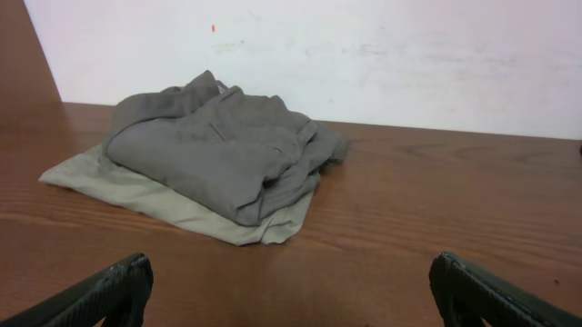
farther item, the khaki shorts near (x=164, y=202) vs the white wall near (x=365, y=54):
The white wall
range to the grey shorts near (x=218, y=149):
35 centimetres
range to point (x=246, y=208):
32 centimetres
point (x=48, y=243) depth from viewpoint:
30 centimetres
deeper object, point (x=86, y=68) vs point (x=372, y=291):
Point (x=86, y=68)
